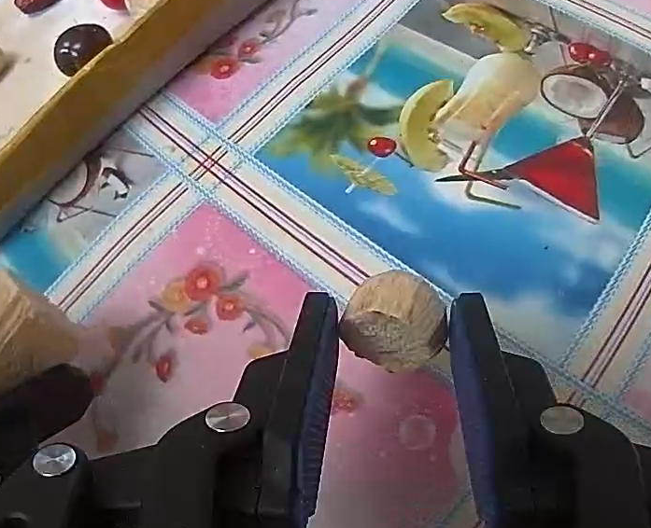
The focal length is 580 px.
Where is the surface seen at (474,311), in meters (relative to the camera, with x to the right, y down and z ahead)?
(0.030, 0.010, 0.113)

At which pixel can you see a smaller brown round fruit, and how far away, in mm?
(393, 320), 118 mm

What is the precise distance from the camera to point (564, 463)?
74mm

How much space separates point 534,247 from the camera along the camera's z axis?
0.166 m

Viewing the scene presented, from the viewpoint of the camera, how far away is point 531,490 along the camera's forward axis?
73 mm

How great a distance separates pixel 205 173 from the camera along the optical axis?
199mm

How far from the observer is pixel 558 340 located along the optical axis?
0.153m

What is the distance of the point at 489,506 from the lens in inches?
2.91

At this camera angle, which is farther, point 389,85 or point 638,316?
point 389,85

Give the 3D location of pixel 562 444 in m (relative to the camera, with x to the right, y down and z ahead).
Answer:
(0.033, 0.027, 0.075)

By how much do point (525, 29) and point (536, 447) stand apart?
178 millimetres

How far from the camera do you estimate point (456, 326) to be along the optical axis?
0.115m

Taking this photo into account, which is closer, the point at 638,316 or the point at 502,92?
the point at 638,316

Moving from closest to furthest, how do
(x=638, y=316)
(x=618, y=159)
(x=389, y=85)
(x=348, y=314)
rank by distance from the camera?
1. (x=348, y=314)
2. (x=638, y=316)
3. (x=618, y=159)
4. (x=389, y=85)

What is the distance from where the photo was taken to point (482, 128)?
0.187 m

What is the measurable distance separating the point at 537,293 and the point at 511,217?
0.087 feet

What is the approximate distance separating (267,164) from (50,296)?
92 millimetres

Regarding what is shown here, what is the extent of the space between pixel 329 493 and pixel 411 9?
18.4cm
